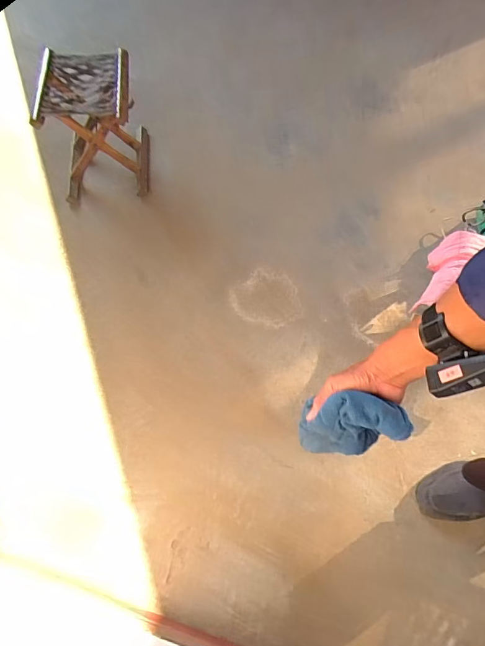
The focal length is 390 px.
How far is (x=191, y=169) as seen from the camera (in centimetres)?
130.3

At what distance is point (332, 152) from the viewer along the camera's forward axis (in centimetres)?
130.0

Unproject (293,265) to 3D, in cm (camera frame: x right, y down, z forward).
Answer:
(13.9, -15.6, 107.0)

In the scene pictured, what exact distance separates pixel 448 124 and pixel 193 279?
114.5 cm

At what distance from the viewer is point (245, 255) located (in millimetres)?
1067

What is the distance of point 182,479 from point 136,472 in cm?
9.7

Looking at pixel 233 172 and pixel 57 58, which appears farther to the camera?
pixel 233 172

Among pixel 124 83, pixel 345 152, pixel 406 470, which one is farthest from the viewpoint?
pixel 345 152

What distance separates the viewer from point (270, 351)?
0.97 metres

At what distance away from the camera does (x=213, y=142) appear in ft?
4.27

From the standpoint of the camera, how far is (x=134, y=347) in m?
0.96

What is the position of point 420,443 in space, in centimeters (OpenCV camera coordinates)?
(39.8, 27.0, 88.2)

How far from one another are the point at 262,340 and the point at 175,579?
533 millimetres

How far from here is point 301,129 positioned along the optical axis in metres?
1.47

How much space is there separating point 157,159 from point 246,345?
0.72m

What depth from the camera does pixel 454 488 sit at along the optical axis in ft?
2.59

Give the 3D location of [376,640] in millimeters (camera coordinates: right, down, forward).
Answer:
(241, 572, 711)

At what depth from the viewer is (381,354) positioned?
499 millimetres

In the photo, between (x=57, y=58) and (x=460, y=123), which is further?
(x=460, y=123)

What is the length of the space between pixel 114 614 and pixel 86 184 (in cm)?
111.3

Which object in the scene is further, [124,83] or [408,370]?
[124,83]

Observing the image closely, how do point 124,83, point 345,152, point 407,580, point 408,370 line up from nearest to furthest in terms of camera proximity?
point 408,370 → point 407,580 → point 124,83 → point 345,152

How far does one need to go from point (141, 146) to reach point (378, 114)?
829mm
